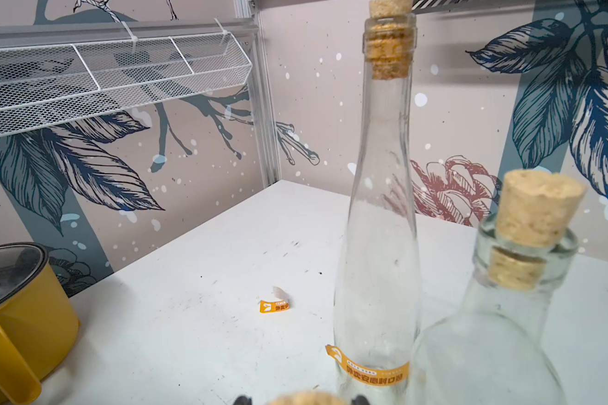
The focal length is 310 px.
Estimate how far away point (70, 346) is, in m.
0.424
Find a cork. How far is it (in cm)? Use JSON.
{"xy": [390, 31], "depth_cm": 16.2}
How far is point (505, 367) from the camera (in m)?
0.123
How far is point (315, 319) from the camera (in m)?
0.433
